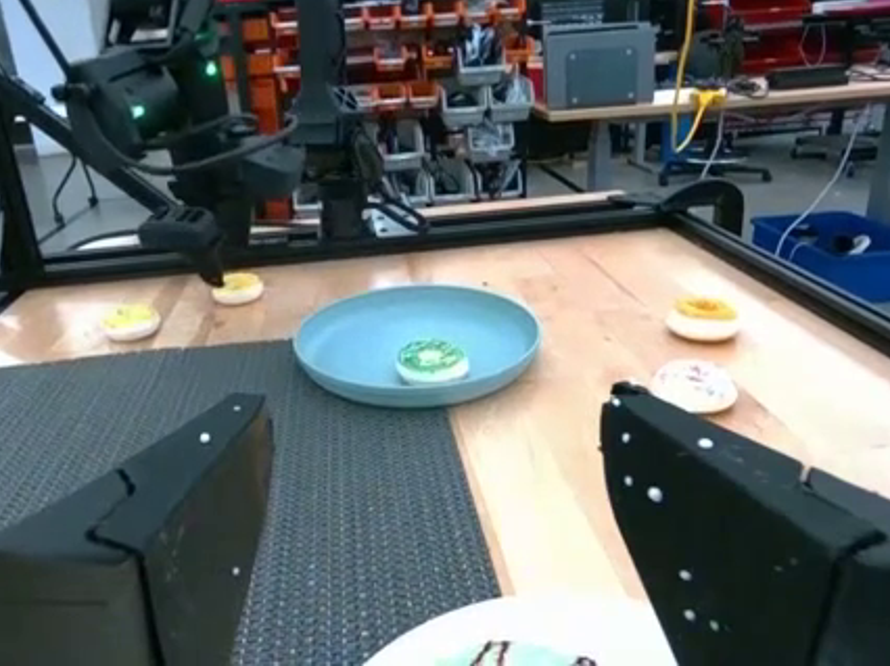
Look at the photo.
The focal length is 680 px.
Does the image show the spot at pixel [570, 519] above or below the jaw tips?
The spot at pixel [570, 519] appears below the jaw tips in the image.

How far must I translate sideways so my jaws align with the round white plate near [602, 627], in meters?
0.074 meters to the right, roughly.

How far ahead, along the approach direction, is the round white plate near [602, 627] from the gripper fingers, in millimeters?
Roughly 95 millimeters.

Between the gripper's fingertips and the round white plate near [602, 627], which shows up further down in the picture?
In the picture, the round white plate near [602, 627] appears further down.

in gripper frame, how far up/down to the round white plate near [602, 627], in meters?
Move the gripper 0.147 meters down.

